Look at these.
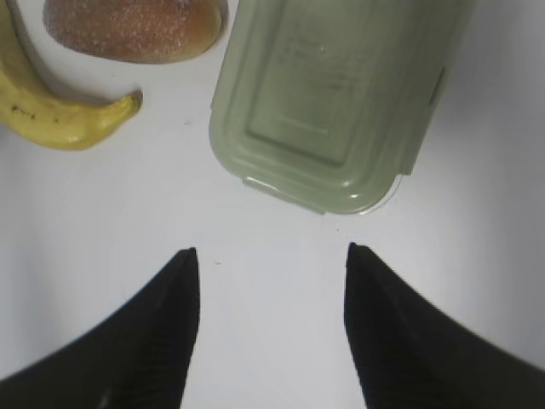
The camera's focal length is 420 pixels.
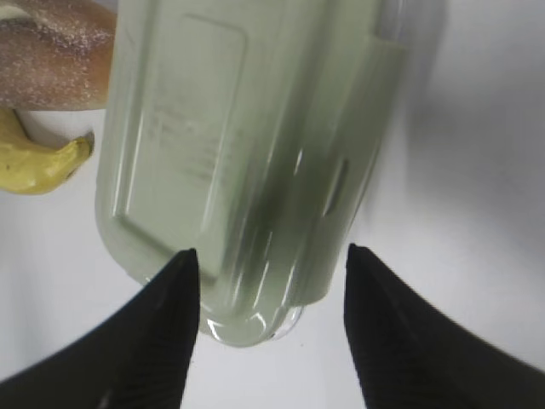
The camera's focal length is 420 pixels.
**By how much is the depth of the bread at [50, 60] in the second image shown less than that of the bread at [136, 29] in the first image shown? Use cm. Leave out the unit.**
3.6

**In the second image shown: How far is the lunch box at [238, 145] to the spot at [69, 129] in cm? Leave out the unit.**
20.4

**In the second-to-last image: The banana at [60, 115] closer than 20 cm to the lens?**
No

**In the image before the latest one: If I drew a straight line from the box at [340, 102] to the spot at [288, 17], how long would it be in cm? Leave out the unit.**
5.0

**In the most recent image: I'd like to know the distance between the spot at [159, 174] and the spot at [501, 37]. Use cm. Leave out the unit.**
13.0

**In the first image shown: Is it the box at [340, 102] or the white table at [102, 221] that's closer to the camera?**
box

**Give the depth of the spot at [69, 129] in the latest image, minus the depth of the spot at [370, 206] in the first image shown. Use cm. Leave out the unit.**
8.5

